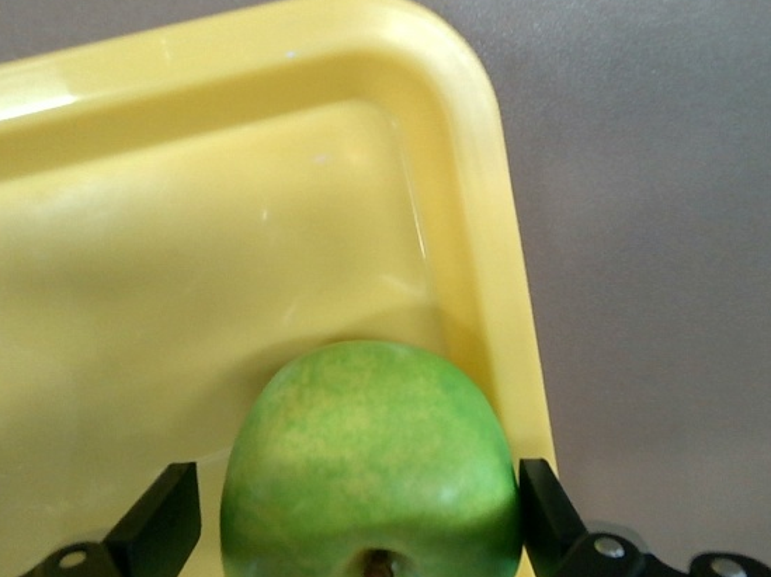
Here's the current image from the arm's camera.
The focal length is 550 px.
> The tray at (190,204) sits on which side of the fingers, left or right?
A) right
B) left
B
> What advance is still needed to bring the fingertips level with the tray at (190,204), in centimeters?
0.8 centimeters
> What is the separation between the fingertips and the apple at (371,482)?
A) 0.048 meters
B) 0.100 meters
A
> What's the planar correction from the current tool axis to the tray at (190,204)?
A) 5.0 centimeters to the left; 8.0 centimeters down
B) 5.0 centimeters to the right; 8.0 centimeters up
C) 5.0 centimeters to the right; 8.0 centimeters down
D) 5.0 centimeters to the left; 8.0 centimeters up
D
